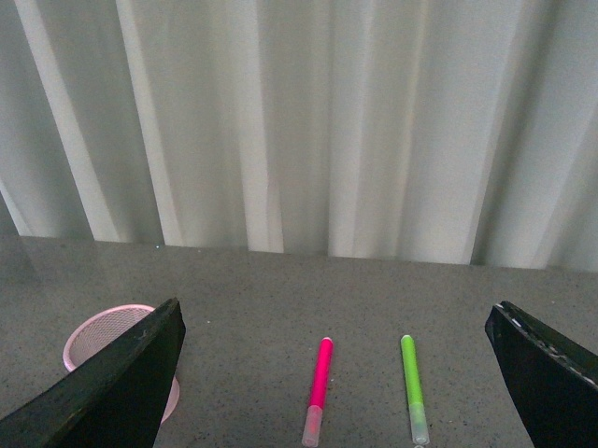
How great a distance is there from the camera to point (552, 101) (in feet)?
1.62

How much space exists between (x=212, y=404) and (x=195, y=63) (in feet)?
1.50

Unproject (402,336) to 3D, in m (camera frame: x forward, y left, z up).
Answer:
(0.483, -0.134, -0.141)

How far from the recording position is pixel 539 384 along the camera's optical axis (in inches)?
3.14

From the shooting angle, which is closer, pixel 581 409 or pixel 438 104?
pixel 581 409

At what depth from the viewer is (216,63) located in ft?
1.81

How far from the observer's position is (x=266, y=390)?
41.6cm

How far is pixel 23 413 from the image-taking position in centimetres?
6.2

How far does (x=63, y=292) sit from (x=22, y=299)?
2.14 inches

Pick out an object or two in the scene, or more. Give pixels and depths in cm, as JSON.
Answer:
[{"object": "green pen", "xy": [411, 374], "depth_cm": 41.4}, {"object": "pink cup", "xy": [98, 337], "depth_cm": 38.6}, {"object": "pink pen", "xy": [320, 374], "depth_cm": 41.8}]

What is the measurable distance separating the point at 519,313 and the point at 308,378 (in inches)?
14.80

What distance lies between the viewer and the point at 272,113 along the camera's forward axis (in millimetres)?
540

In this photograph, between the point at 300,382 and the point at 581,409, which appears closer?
the point at 581,409

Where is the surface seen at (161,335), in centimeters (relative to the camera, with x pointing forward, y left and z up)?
(8.6, 3.2, -2.5)

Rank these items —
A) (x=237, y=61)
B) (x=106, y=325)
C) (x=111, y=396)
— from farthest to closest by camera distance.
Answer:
1. (x=237, y=61)
2. (x=106, y=325)
3. (x=111, y=396)

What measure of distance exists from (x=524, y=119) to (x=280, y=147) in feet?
1.17

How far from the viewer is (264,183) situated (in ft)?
1.92

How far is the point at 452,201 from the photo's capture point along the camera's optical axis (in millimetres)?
582
